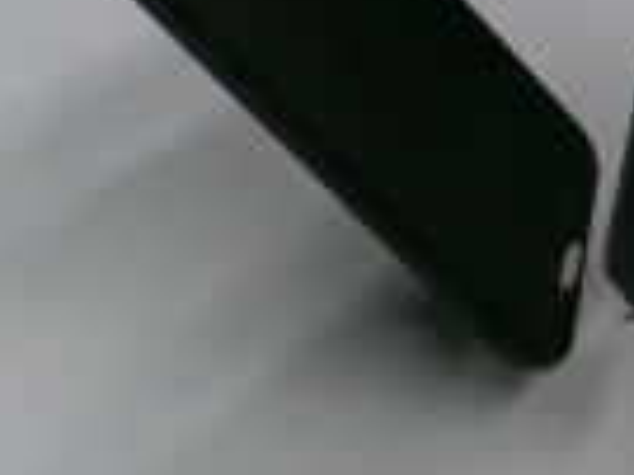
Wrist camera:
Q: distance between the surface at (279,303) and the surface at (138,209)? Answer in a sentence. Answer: From the surface at (279,303) to the surface at (138,209) it is 53 mm.
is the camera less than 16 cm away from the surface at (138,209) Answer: no
